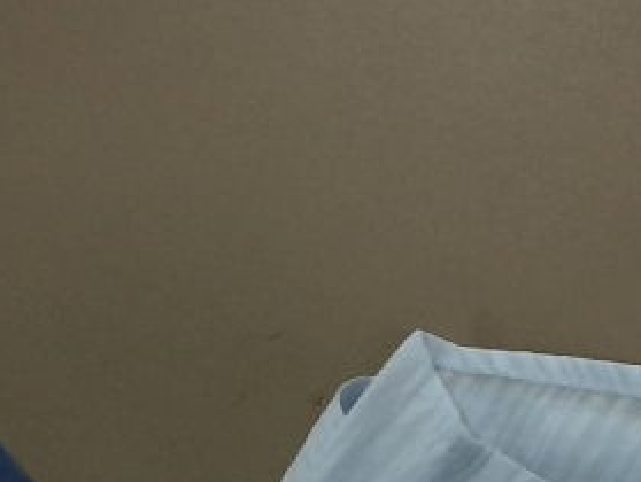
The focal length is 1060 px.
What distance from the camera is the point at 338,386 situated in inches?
10.69

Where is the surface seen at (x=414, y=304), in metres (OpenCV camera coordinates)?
(0.024, 0.016, 0.269)

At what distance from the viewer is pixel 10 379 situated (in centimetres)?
30.7

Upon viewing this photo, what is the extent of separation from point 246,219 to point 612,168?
9.9 cm

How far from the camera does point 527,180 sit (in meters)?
0.265

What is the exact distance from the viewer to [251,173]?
0.294 m

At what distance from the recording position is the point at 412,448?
10.24 inches

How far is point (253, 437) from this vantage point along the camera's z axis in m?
0.278

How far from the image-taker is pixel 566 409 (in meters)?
0.248

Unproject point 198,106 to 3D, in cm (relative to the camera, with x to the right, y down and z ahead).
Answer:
(-3.4, -3.8, 30.4)

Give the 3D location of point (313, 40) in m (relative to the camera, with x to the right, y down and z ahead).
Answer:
(-0.002, -0.055, 0.296)

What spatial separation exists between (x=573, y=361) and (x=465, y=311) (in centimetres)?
3.0

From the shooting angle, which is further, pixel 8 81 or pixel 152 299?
pixel 8 81

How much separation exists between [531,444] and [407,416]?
3.2 centimetres

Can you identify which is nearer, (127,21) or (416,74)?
(416,74)

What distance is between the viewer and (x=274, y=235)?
0.943 feet

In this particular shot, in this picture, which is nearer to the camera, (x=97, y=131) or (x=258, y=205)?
(x=258, y=205)

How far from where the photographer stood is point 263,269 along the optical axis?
0.940ft

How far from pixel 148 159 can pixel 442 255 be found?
91mm

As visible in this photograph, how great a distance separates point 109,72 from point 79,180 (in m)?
0.033

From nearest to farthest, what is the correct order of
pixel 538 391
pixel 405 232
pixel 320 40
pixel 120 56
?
pixel 538 391, pixel 405 232, pixel 320 40, pixel 120 56

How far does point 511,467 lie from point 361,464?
0.123ft

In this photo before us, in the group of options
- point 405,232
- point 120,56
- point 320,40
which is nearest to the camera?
point 405,232
